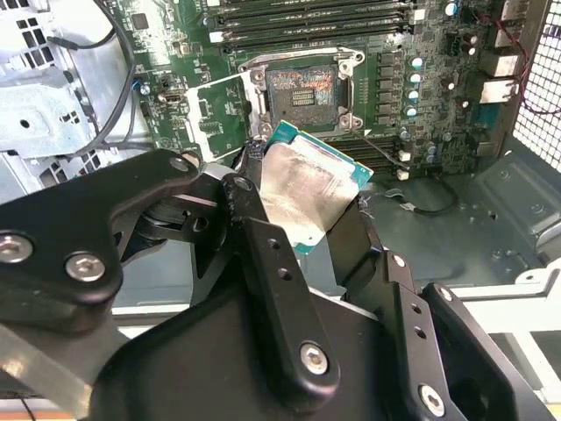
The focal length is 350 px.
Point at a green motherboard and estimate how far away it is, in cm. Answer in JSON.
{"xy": [387, 74], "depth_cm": 28.0}
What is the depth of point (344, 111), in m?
0.30
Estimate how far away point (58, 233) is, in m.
0.06
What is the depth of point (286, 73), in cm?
28.3
